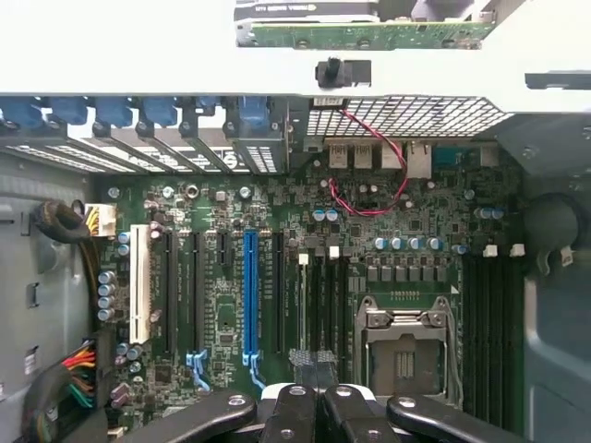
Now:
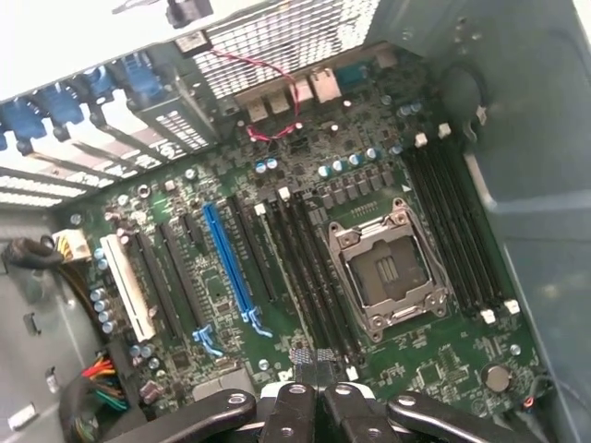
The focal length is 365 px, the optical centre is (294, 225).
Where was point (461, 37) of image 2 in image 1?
[581, 175]
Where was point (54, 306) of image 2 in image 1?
[60, 279]
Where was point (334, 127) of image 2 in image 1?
[408, 204]
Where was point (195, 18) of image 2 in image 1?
[346, 84]
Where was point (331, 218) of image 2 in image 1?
[369, 291]
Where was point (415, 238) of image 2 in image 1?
[444, 345]
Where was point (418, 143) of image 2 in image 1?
[487, 254]
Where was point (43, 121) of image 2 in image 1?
[133, 111]
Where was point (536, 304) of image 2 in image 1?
out of view
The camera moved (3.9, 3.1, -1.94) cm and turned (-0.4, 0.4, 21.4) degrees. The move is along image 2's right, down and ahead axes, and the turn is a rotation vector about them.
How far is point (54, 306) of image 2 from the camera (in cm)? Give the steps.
Same point in image 1: (60, 279)
Lens distortion: small
Without the rotation = (60, 279) rotated by (0.4, -0.4, -21.4) degrees = (92, 359)
Shift in y = 359 − 306 = 53 px
Pixels from centre = 359 − 225 = 134 px
Depth = (focal length × move down − pixels from centre × move ahead) ÷ shift = (365 × 3.1 − 134 × (-1.94)) ÷ 53 = (1131.5 − (-259.96)) ÷ 53 = 1391.46 ÷ 53 = 26.3 cm
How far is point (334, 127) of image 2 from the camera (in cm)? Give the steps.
Same point in image 1: (408, 204)
Lens distortion: small
Without the rotation = (408, 204) rotated by (0.4, -0.4, -21.4) degrees = (389, 162)
Shift in x = 389 − 334 = 55 px
Pixels from centre = 389 − 294 = 95 px
Depth = (focal length × move right − pixels from centre × move ahead) ÷ shift = (365 × 3.9 − 95 × (-1.94)) ÷ 55 = (1423.5 − (-184.3)) ÷ 55 = 1607.8 ÷ 55 = 29.2 cm
